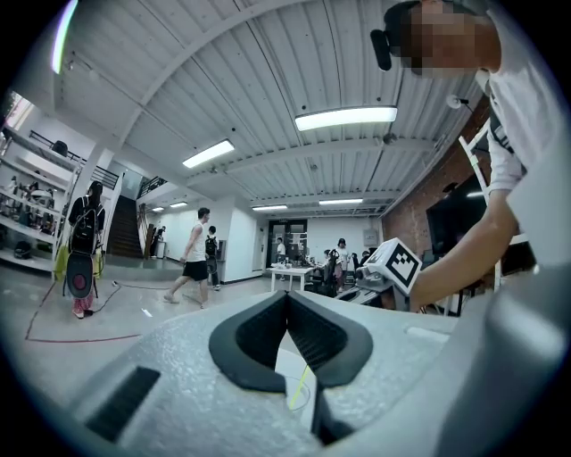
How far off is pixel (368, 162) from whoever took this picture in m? 2.47m
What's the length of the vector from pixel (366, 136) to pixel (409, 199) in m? 2.16m
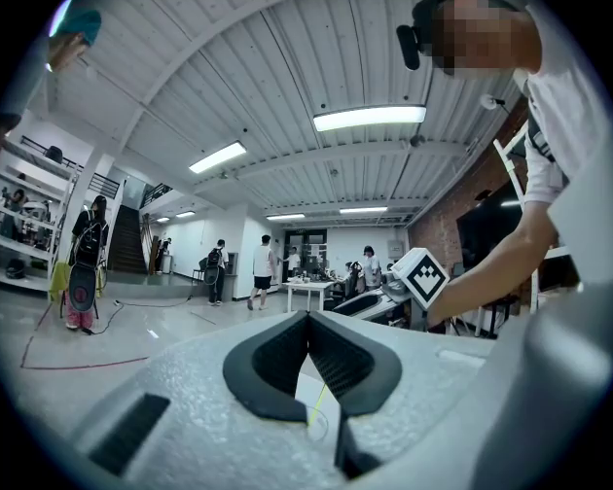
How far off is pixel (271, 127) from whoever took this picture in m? 1.79m
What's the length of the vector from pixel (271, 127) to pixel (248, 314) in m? 3.46m
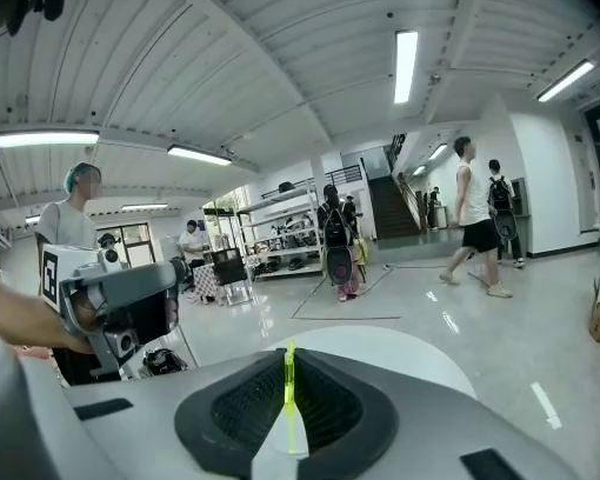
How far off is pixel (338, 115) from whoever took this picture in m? 2.92m
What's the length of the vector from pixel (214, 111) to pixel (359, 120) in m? 2.59m
